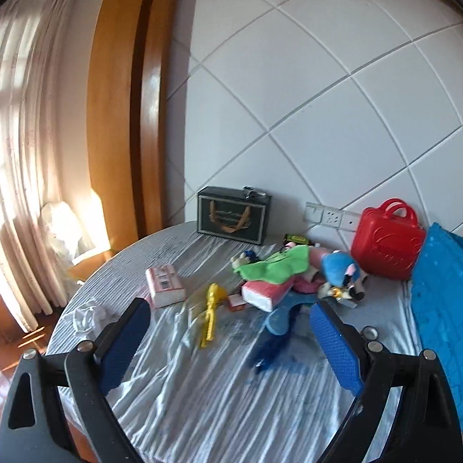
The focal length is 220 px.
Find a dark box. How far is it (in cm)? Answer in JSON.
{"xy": [233, 219], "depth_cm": 81.5}
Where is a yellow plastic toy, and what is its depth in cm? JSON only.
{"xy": [209, 315], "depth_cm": 51.1}
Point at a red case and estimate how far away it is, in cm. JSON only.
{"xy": [388, 244], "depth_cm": 64.7}
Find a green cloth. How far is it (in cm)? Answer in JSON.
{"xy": [275, 265], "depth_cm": 55.0}
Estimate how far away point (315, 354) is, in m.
0.437
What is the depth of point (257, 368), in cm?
41.2
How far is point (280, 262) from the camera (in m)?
0.555
